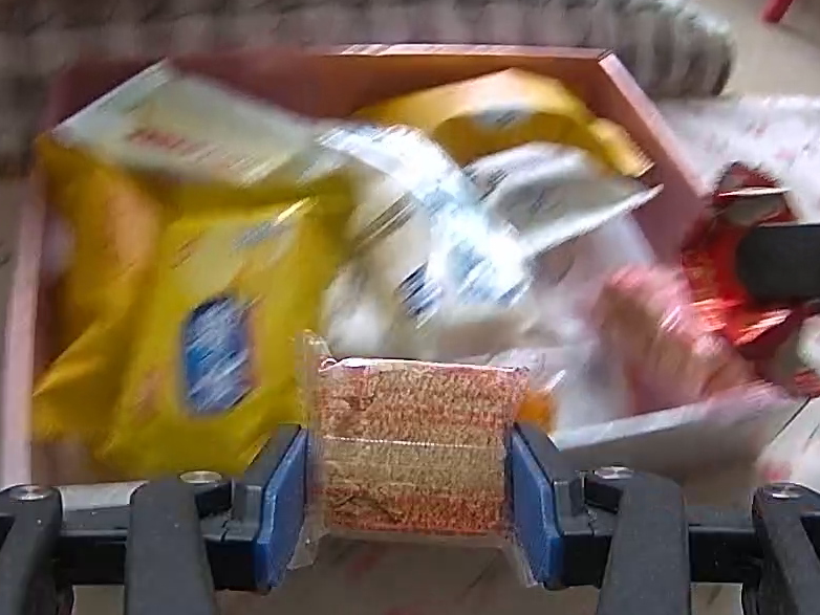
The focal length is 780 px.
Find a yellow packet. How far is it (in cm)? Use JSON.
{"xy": [508, 108], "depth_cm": 30.9}
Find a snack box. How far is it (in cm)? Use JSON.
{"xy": [724, 430], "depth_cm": 23.3}
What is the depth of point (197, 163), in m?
0.25
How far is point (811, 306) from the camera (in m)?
0.17
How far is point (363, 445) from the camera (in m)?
0.14
